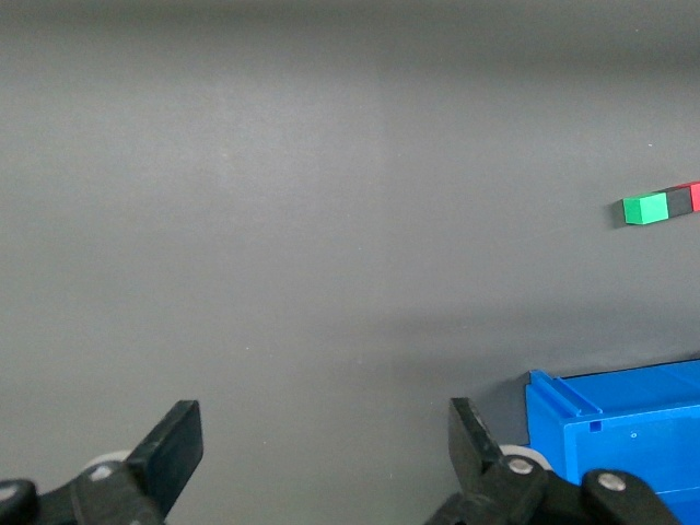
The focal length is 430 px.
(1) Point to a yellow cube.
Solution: Yellow cube not visible
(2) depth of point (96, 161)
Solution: 56.3cm
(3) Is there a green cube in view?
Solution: Yes
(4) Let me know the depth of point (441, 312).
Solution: 59.9cm
